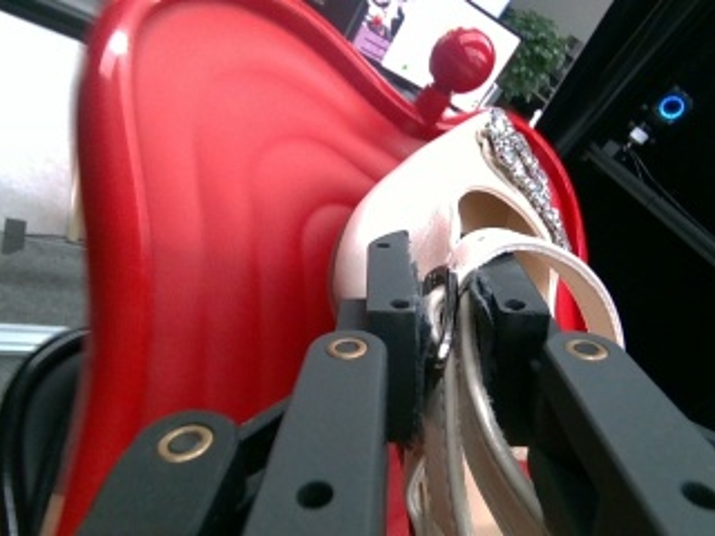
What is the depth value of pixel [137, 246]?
~0.138 meters

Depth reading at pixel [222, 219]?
~0.164 meters

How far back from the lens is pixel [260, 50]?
~0.190 meters

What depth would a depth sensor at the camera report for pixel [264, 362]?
~0.162 meters

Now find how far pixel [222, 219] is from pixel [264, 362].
~0.049 meters

